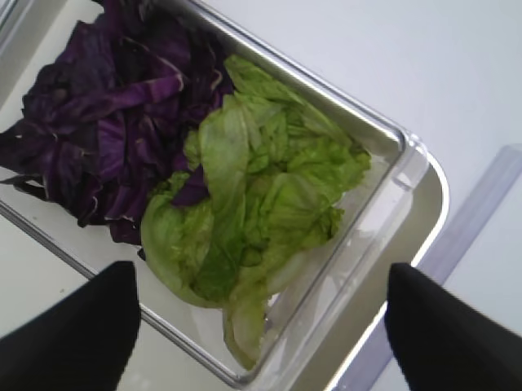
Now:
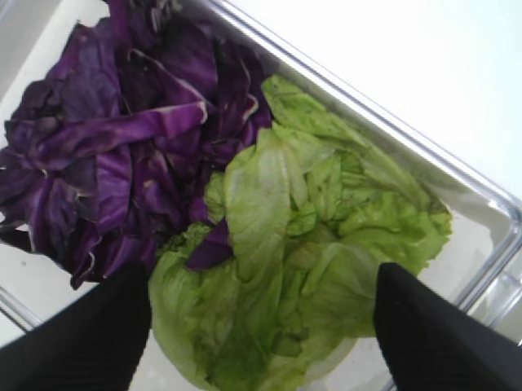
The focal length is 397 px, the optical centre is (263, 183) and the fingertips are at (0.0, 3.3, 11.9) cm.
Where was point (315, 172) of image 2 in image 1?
[267, 125]
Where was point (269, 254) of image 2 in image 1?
[235, 187]
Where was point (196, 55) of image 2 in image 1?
[174, 40]
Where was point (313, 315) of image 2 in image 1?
[270, 230]
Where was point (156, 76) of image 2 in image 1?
[143, 56]
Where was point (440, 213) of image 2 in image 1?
[360, 152]
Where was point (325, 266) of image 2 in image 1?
[276, 191]
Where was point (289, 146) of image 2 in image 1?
[247, 107]
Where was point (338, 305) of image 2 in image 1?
[287, 222]
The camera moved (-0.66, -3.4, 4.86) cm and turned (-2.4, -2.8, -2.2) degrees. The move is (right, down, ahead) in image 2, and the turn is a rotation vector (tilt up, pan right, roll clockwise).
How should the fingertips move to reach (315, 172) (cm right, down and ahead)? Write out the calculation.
Match in image 1: (267, 125)
Lens distortion: small
Without the rotation = (267, 125) rotated by (2.4, 2.8, 2.2) degrees = (289, 108)
Parallax in y = 108 - 172 = -64 px
Pixels from centre = 108 - 183 = -75 px
Depth = (focal length × move down - pixels from centre × move ahead) / parallax = (397 × (-3.4) - (-75) × 4.86) / (-64) = (-1349.8 - (-364.5)) / (-64) = -985.3 / (-64) = 15.4 cm
Right of the camera = (x - centre x) × depth / focal length = (315 - 263) × 15.4 / 397 = 2.0 cm
Down from the camera = (y - centre y) × depth / focal length = (172 - 183) × 15.4 / 397 = -0.4 cm
Offset = (right, down, depth) - fingertips = (2.0, -0.4, 15.4) - (0.0, 3.3, 11.9) = (2.0, -3.7, 3.5) cm
If I closed now, would that point be between the fingertips? no
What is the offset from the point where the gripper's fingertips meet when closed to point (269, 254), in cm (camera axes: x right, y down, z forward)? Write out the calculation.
Match in image 1: (235, 187)
Lens distortion: small
Without the rotation = (235, 187) rotated by (2.4, 2.8, 2.2) degrees = (255, 170)
Parallax in y = 170 - 254 = -84 px
Pixels from centre = 170 - 183 = -13 px
Depth = (focal length × move down - pixels from centre × move ahead) / parallax = (397 × (-3.4) - (-13) × 4.86) / (-84) = (-1349.8 - (-63.18)) / (-84) = -1286.62 / (-84) = 15.3 cm
Right of the camera = (x - centre x) × depth / focal length = (269 - 263) × 15.3 / 397 = 0.2 cm
Down from the camera = (y - centre y) × depth / focal length = (254 - 183) × 15.3 / 397 = 2.7 cm
Offset = (right, down, depth) - fingertips = (0.2, 2.7, 15.3) - (0.0, 3.3, 11.9) = (0.2, -0.6, 3.4) cm
If I closed now, would that point be between the fingertips? no
